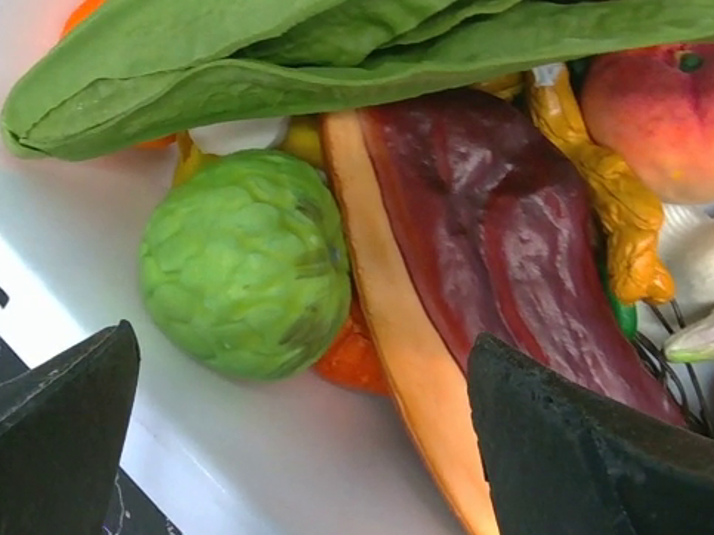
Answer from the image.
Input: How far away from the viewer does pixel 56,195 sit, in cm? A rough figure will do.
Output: 23cm
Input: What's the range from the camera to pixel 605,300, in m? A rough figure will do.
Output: 0.21m
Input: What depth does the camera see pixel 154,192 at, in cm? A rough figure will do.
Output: 28cm
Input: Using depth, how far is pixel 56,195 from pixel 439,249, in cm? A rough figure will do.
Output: 14cm
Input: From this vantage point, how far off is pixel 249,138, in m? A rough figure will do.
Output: 0.24m
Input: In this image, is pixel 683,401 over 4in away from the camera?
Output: Yep
